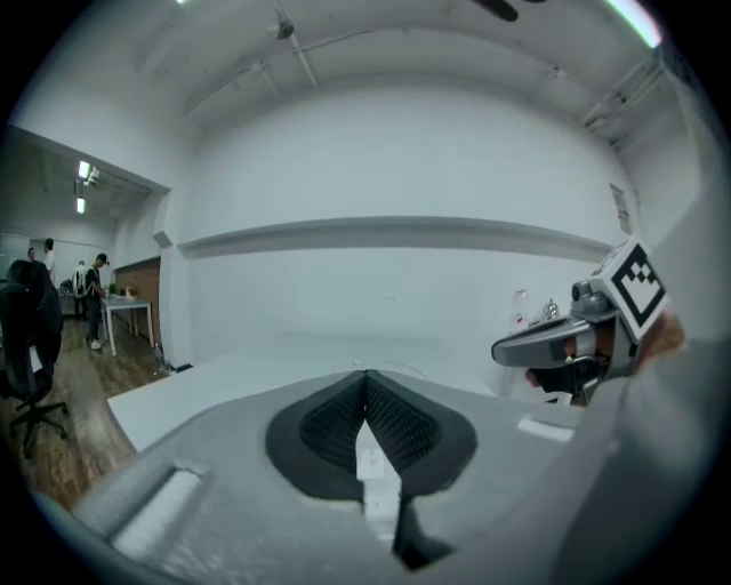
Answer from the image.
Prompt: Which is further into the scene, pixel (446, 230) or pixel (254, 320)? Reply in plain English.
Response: Pixel (254, 320), by depth.

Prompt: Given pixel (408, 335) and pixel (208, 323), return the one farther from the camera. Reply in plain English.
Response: My answer is pixel (208, 323).

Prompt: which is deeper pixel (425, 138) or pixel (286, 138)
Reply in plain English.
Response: Pixel (286, 138) sits farther back.

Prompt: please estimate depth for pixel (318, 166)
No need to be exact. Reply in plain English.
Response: Close to 1072 millimeters.

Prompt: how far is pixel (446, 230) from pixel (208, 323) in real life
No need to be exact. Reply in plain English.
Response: I'd say 2376 millimeters.

